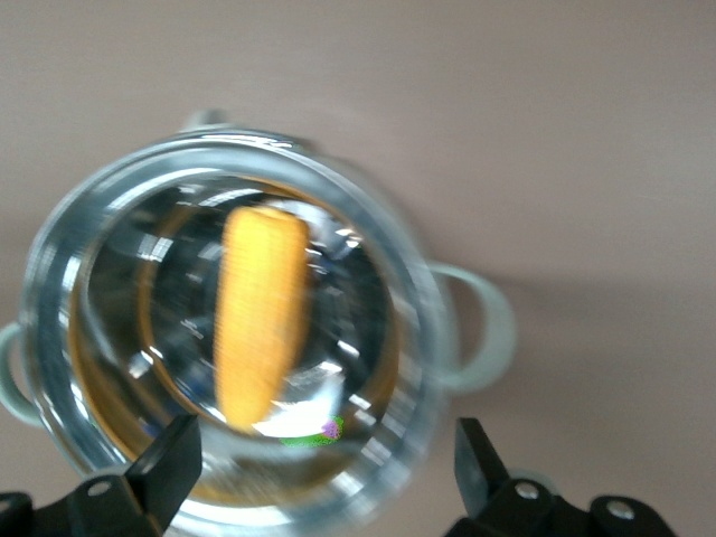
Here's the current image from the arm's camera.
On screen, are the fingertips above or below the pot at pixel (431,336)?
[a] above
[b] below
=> [b] below
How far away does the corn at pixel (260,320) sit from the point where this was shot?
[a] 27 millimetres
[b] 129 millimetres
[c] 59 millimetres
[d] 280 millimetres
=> [d] 280 millimetres
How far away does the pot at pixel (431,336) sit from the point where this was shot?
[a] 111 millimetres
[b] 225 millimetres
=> [b] 225 millimetres
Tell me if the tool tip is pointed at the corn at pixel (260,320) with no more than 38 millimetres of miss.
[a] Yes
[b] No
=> [b] No
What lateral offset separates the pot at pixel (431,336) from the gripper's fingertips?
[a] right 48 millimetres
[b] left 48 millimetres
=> [a] right 48 millimetres
